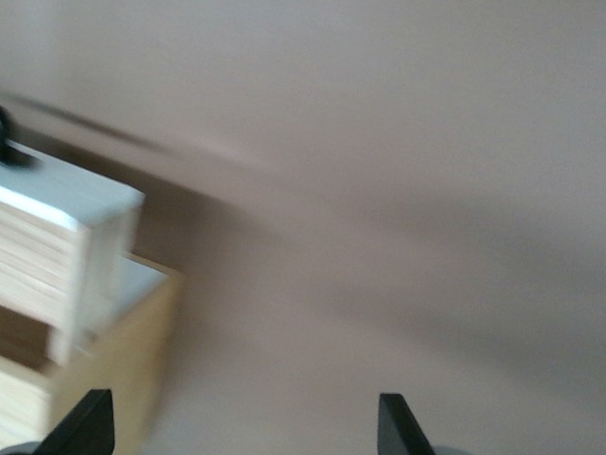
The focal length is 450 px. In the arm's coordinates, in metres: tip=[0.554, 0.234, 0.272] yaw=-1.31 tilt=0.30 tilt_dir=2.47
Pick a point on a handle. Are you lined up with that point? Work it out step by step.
Handle: pixel (0, 151)
Spot straight below the gripper: (334, 220)
Gap right in the image ≈ -0.204 m
Gap up in the image ≈ 0.076 m
Image right, in the arm's axes = (cos(yaw), sin(yaw)) = (cos(-1.31), sin(-1.31)) = (0.258, -0.966)
Image up, in the arm's axes = (-sin(yaw), cos(yaw)) = (0.966, 0.258)
Move = gap right × image right + gap up × image up = -0.204 × (0.258, -0.966) + 0.076 × (0.966, 0.258) = (0.021, 0.217) m
Target = tip + move = (0.554, 0.234) + (0.021, 0.217) = (0.575, 0.451) m
Length of the move = √(0.021² + 0.217²) = 0.218 m
Lined up (within 0.02 m)? 0.218 ≥ 0.02, so no
